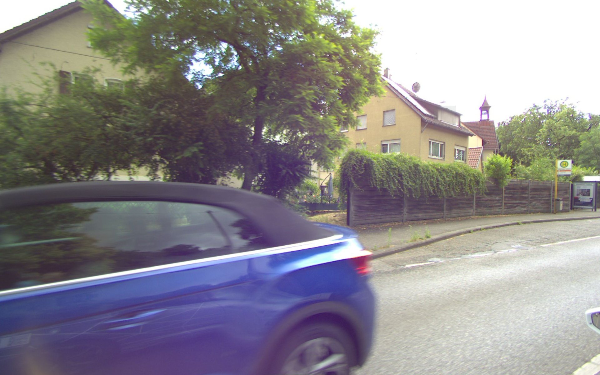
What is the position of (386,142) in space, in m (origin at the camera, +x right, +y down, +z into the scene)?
(7.41, -3.96, 27.14)

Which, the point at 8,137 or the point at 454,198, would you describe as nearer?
the point at 8,137

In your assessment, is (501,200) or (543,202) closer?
(501,200)

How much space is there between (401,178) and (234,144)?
704 cm

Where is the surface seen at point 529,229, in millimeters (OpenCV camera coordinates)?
(8675, 1456, 11762)

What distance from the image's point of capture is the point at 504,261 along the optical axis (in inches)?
263

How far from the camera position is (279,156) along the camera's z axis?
9.26 m

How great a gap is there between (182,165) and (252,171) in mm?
1723

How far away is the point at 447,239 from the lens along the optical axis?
890 cm

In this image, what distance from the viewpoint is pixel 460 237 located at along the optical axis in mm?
9404

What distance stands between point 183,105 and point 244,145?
175cm

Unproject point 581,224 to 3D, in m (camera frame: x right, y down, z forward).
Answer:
(12.64, 1.51, 13.95)

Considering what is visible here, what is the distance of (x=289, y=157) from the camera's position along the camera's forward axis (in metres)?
9.27

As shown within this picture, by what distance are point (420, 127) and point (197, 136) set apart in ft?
73.2

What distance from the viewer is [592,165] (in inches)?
1259

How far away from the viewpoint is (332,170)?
438 inches

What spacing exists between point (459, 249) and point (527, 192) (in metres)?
15.4

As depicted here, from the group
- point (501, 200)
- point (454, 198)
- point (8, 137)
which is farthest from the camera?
point (501, 200)

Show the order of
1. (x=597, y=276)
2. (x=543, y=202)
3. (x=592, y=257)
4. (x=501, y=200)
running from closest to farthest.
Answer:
(x=597, y=276) < (x=592, y=257) < (x=501, y=200) < (x=543, y=202)

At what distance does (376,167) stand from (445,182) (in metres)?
4.75

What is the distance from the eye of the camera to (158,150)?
6733mm

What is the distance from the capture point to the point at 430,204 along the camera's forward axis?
1360 centimetres

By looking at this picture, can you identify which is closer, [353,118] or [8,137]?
[8,137]
